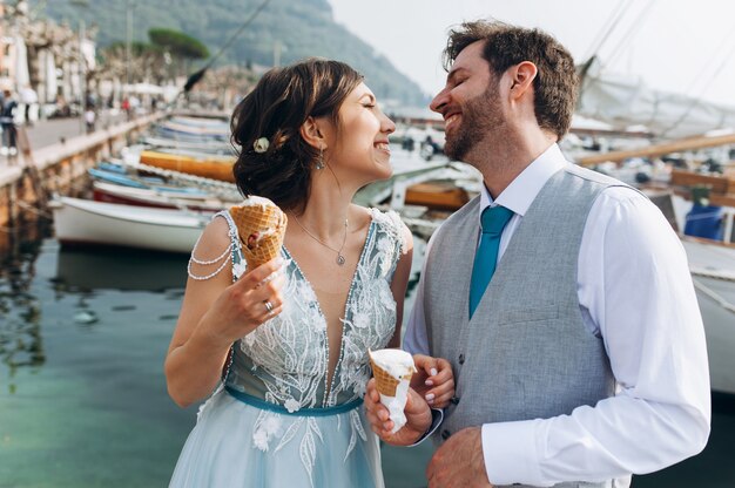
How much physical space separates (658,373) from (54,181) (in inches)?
712

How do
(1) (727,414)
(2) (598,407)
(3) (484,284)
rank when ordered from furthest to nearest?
1. (1) (727,414)
2. (3) (484,284)
3. (2) (598,407)

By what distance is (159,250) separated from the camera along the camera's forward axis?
13.0 m

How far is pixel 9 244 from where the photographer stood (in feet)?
44.6

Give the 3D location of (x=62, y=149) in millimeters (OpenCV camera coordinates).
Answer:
(-8707, -2701, 19547)

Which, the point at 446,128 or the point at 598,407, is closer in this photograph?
the point at 598,407

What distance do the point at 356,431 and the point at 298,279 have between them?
49cm

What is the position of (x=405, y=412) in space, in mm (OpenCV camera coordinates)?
(95, 418, 1698)

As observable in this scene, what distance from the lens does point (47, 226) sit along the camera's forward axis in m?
15.4

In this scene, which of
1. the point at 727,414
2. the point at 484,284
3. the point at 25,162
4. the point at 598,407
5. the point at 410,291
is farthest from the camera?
the point at 25,162

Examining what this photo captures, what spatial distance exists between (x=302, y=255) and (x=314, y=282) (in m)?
0.09

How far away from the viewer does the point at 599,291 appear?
1.52 meters

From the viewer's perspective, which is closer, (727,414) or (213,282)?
(213,282)

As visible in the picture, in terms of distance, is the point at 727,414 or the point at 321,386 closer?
the point at 321,386

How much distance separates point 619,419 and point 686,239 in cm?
619

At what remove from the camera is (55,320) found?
30.1 feet

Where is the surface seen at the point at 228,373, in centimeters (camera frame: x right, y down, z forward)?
(-41, 39, 203)

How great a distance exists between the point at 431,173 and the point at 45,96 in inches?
1598

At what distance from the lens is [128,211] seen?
42.6 feet

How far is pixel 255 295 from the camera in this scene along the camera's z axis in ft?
4.91

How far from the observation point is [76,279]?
11.5 meters

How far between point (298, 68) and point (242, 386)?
0.98m

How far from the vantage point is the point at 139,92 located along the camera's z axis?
209ft
